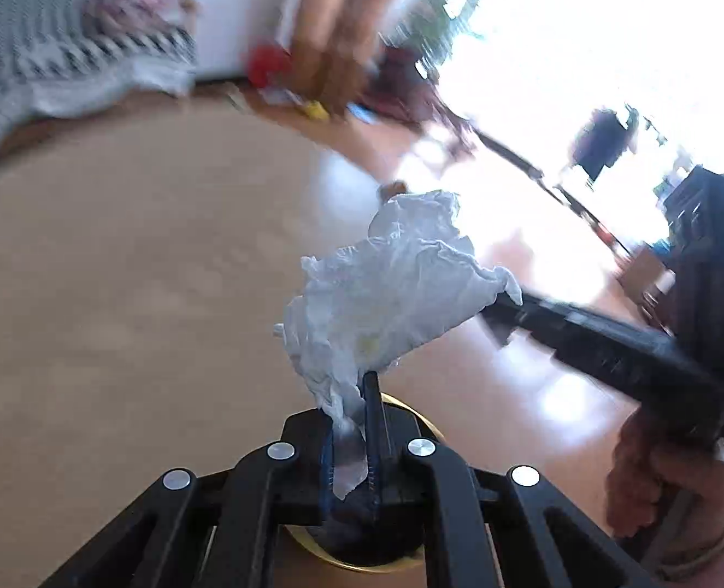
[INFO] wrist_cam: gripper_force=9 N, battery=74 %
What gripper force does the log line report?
The log line reports a gripper force of 9 N.

Estimate the camera's range to the spot @ [71, 286]. Roughly is fine. Answer in a sentence.
From where the picture was taken, the spot @ [71, 286] is about 19 centimetres away.

quick q: the crumpled white tissue @ [388, 286] under 20 centimetres from the cam?
Yep.

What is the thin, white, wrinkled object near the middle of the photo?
A crumpled tissue

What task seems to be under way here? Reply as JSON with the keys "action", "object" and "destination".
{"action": "drop", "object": "crumpled tissue", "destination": "dark gold-rimmed container"}

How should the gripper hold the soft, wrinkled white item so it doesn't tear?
Pinch it gently, without tugging

